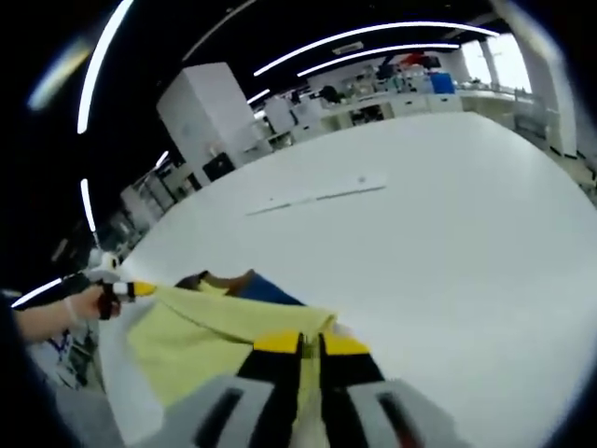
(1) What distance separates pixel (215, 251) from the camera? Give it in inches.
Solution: Estimated at 14.0 inches.
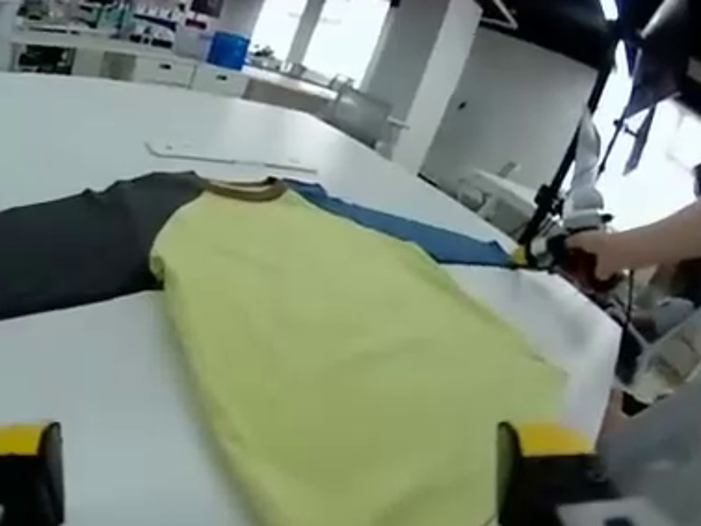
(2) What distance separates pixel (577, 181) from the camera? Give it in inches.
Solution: Estimated at 35.0 inches.
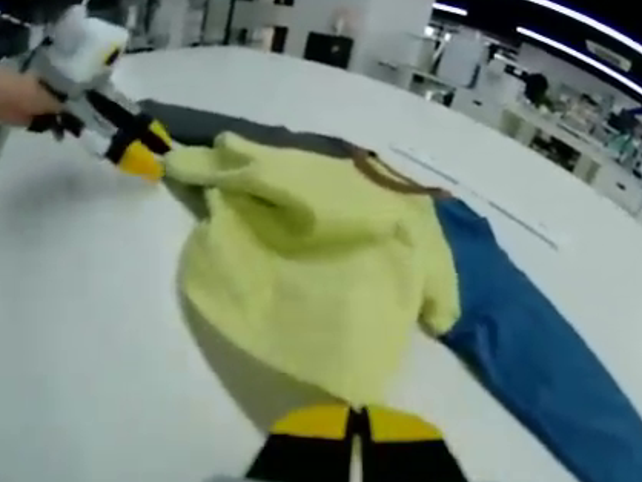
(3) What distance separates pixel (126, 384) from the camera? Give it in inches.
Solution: Estimated at 5.4 inches.
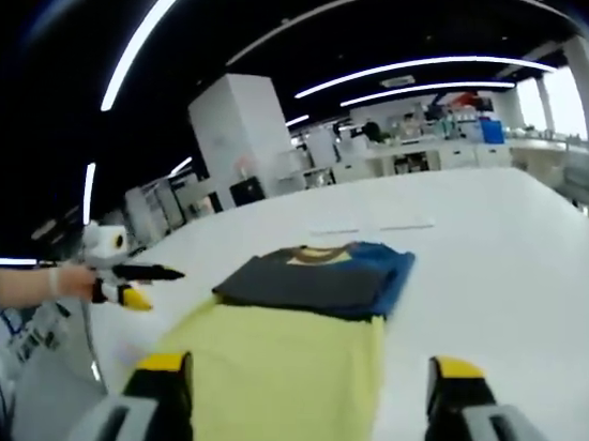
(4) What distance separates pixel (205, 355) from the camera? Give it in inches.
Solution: Estimated at 9.8 inches.
